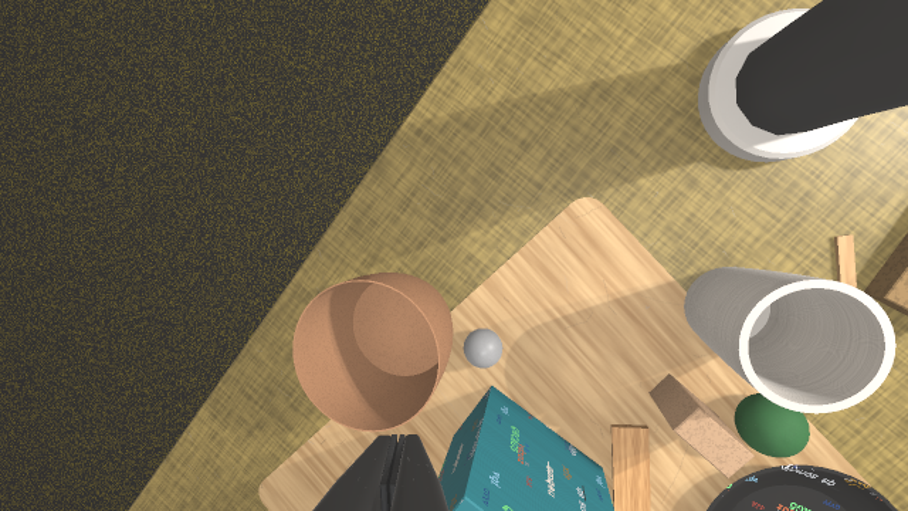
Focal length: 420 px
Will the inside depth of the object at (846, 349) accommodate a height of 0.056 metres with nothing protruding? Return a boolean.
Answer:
true
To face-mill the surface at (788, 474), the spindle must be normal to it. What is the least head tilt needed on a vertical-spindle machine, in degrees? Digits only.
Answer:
32
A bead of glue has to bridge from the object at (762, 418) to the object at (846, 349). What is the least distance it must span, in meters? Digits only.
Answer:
0.028
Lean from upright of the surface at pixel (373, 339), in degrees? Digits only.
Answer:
90
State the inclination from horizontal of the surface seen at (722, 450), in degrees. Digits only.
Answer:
0
